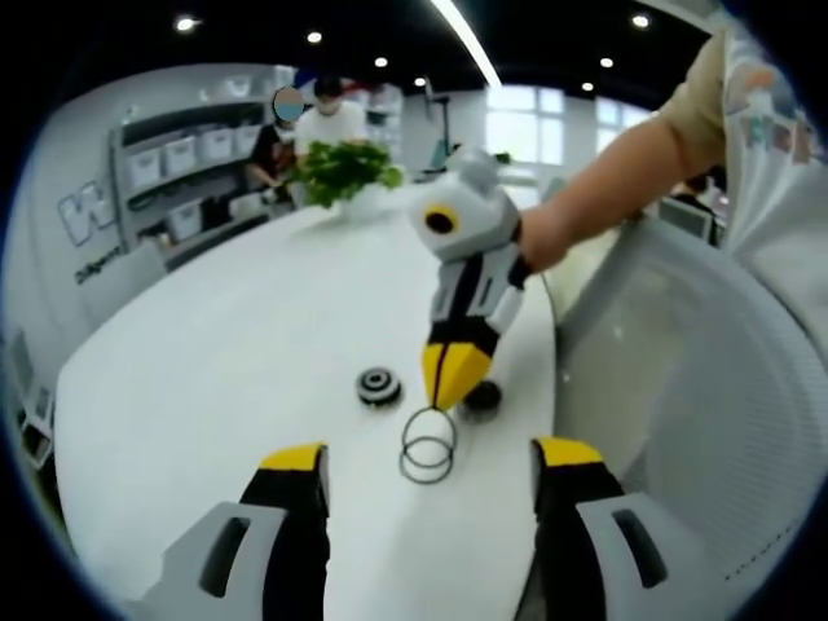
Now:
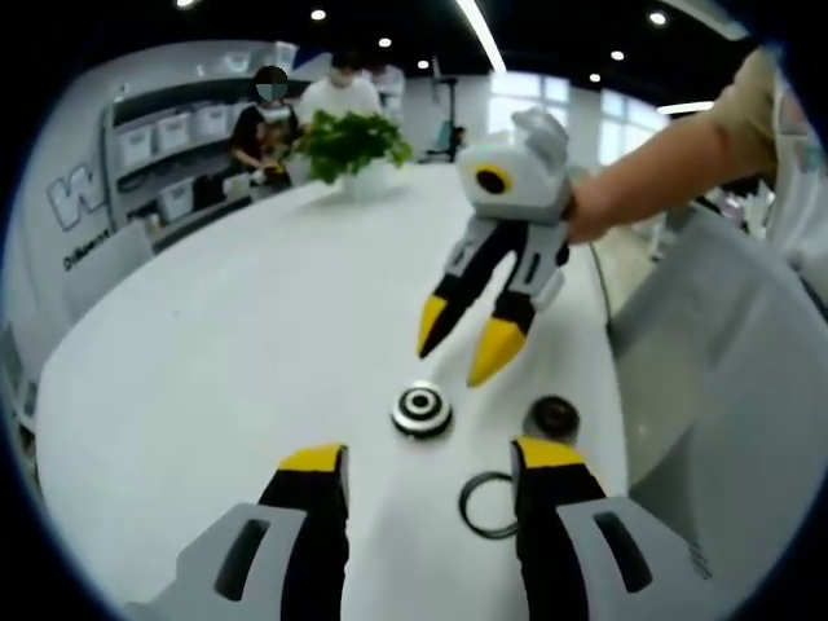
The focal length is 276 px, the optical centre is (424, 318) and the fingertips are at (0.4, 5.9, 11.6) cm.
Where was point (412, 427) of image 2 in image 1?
[371, 397]
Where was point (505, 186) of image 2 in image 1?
[452, 225]
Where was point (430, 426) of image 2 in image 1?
[384, 395]
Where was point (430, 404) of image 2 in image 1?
[382, 380]
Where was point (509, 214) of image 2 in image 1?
[459, 249]
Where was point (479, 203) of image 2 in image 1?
[432, 245]
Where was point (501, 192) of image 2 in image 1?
[449, 231]
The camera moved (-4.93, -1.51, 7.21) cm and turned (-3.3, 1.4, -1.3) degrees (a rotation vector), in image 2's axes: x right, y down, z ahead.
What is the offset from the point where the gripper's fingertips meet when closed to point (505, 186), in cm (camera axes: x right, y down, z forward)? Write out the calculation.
Same point in image 1: (452, 225)
Lens distortion: too large to triangulate
Estimated depth ≈ 16.6 cm
Right of the camera ≈ 5.4 cm
Down from the camera ≈ -8.9 cm
From the fingertips = (right, down, depth) - fingertips = (5.4, -8.9, 16.6) - (0.4, 5.9, 11.6) = (5.0, -14.8, 5.0) cm
Between the fingers? no
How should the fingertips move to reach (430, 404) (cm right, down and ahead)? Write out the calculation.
Same point in image 1: (382, 380)
Lens distortion: small
Corrected for the turn = (382, 380) rotated by (3.3, -1.4, 1.3) degrees = (374, 363)
Shift in x = 374 - 430 = -56 px
Pixels from centre = 374 - 424 = -50 px
Depth = (focal length · move right - pixels from centre · move ahead) / shift = (276 · (-4.93) - (-50) · 7.21) / (-56) = (-1360.68 - (-360.5)) / (-56) = -1000.18 / (-56) = 17.9 cm
Right of the camera ≈ 0.4 cm
Down from the camera ≈ 5.8 cm
From the fingertips = (right, down, depth) - fingertips = (0.4, 5.8, 17.9) - (0.4, 5.9, 11.6) = (0.0, -0.1, 6.3) cm
Between the fingers? no
